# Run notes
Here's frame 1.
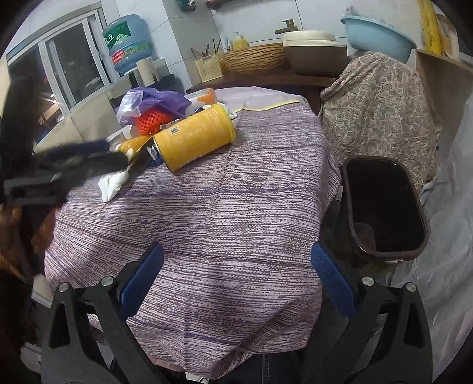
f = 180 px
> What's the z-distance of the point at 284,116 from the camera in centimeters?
33.1
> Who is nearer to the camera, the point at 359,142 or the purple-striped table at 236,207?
purple-striped table at 236,207
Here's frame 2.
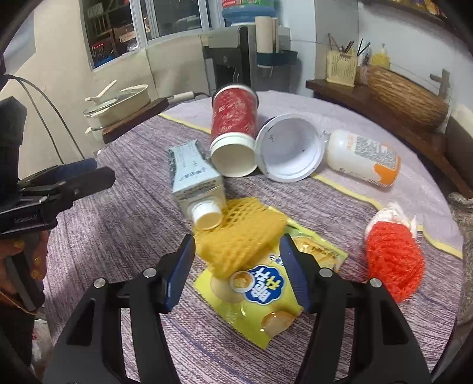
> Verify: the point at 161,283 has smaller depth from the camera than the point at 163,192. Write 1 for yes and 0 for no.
1
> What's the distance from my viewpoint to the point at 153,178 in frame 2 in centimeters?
26.5
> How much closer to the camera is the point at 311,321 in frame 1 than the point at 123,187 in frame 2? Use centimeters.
7.9
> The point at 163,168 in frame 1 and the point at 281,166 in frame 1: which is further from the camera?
point at 163,168 in frame 1
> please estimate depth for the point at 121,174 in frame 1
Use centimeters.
27.6
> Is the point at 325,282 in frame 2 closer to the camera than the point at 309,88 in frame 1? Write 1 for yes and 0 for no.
1
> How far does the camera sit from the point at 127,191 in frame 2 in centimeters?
25.1
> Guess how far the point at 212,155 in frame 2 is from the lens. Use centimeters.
21.5
